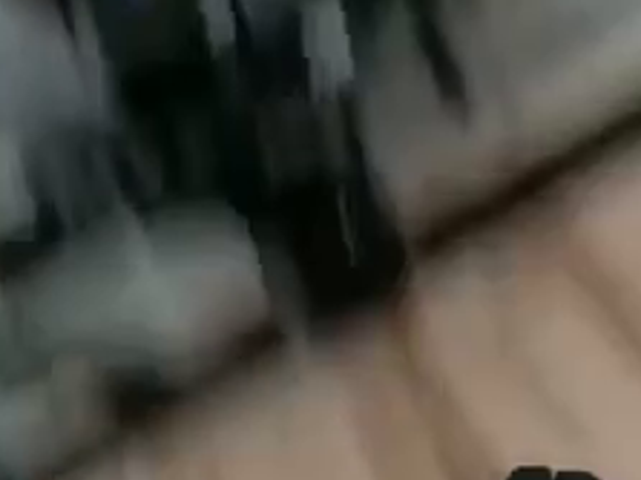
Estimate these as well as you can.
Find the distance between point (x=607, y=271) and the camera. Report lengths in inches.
The depth is 23.8in.
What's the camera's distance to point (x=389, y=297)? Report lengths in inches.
Somewhere near 28.0in.
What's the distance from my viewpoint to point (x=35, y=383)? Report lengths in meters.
It's 0.819m away.
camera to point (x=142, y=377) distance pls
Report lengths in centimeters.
About 77.5cm from the camera.
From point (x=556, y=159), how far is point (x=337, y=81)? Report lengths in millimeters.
Just about 246mm.
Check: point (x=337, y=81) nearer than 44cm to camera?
no
